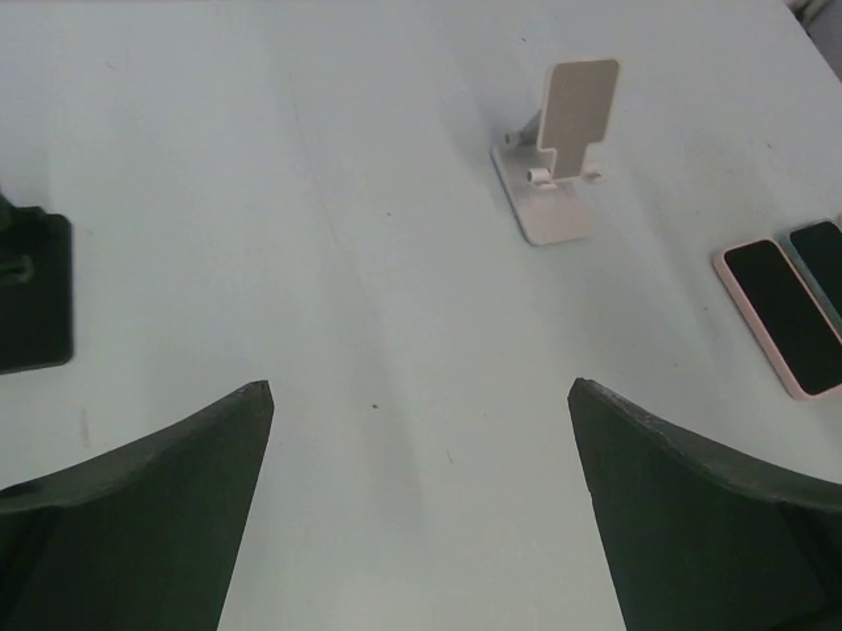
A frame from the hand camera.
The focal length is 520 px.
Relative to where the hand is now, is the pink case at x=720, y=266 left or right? I'm going with right.
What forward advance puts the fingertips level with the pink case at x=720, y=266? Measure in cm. 25.9 cm forward.
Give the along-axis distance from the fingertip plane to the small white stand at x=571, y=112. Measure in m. Roughly 0.291 m.
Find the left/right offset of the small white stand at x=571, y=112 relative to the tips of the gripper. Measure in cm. Just about 11.5 cm right.
